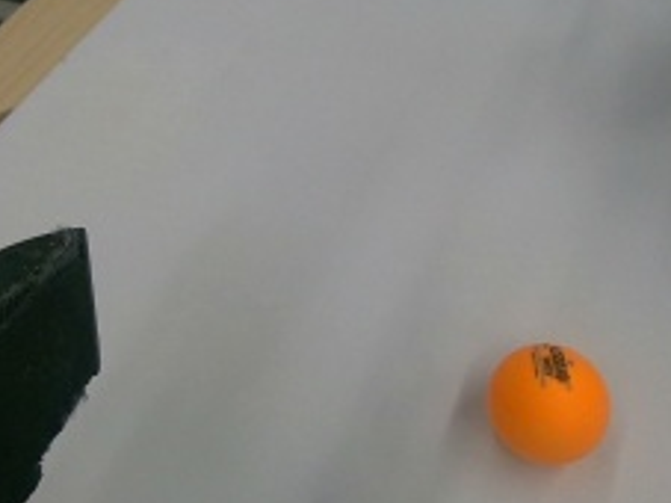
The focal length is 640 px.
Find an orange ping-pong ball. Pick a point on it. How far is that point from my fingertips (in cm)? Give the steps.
Where the fingertips would meet: at (389, 256), depth ≈ 11.4 cm
Orange ping-pong ball: at (548, 400), depth ≈ 20.4 cm
Forward = object depth - fingertip depth = 20.4 - 11.4 = 9.0 cm
Right of the fingertips ≈ 5.8 cm
Down from the fingertips ≈ 5.2 cm
Total distance = √(forward² + right² + down²) = √(9.0² + 5.8² + 5.2²) = 11.9 cm
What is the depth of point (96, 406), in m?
0.259
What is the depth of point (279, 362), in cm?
26.3
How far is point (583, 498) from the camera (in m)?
0.222
